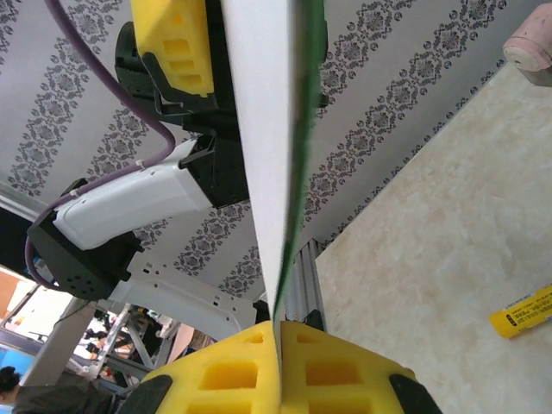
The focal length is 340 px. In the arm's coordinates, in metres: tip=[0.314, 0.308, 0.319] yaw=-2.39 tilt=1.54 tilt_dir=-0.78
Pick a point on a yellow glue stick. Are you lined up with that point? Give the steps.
Yellow glue stick: at (531, 310)
Where the gripper would land if it went straight down: below the image
Gap right in the image: about 0.020 m
Gap up in the image: about 0.162 m
Image right, in the arm's axes = (cos(yaw), sin(yaw)) = (cos(-2.39), sin(-2.39)) = (-0.731, -0.683)
Image up, in the arm's axes = (-sin(yaw), cos(yaw)) = (0.683, -0.731)
Move = gap right * image right + gap up * image up = 0.020 * (-0.731, -0.683) + 0.162 * (0.683, -0.731) = (0.096, -0.132) m
New position = tip + move = (0.314, 0.308) + (0.096, -0.132) = (0.410, 0.176) m
Length of the move = sqrt(0.096^2 + (-0.132)^2) = 0.163 m
Lined up (within 0.02 m)? 0.163 >= 0.02, so no
